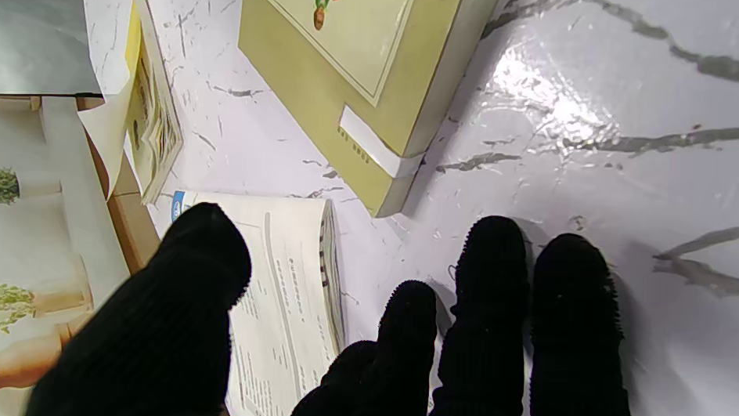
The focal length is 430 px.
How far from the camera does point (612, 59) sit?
99 millimetres

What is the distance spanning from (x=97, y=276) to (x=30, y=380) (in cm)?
19.1

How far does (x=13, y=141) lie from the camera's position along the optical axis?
87.5cm

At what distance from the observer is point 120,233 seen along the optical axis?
78.5cm

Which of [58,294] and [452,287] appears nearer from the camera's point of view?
[452,287]

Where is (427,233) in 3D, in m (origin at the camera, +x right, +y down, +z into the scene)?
(0.021, 0.010, 0.155)

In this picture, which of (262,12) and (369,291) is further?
(262,12)

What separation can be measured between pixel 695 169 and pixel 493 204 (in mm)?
52

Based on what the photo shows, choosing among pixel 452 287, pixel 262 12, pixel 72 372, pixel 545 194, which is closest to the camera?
pixel 72 372

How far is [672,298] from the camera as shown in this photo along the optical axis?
3.67 inches

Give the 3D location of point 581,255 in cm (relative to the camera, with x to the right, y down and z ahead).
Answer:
(4.9, 1.1, 9.8)

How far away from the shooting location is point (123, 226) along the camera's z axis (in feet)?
2.616

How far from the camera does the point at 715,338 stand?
8.7 cm

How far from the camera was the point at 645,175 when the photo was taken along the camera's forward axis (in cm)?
9.6

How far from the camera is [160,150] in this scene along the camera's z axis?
0.412 meters

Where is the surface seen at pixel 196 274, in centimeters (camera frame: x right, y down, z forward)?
(-2.8, 1.1, 6.9)

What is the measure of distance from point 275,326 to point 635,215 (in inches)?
8.99

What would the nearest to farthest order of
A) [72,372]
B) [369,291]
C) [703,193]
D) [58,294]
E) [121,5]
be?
1. [72,372]
2. [703,193]
3. [369,291]
4. [121,5]
5. [58,294]

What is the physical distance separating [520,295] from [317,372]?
168 millimetres

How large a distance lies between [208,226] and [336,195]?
12.0 centimetres

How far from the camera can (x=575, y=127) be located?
0.107 m

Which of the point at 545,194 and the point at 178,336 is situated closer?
the point at 178,336

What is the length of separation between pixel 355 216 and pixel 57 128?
1.005 metres
